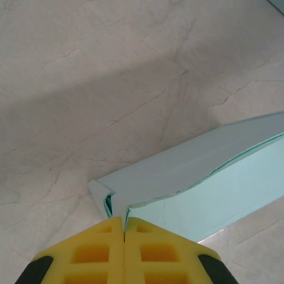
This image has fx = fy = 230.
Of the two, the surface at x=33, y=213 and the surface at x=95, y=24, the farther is the surface at x=95, y=24.
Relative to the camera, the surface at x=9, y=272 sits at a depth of 17.8 centimeters.
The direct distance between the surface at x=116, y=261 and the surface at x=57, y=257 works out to 1.6 centimeters.
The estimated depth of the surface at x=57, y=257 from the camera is 6.1 centimeters.
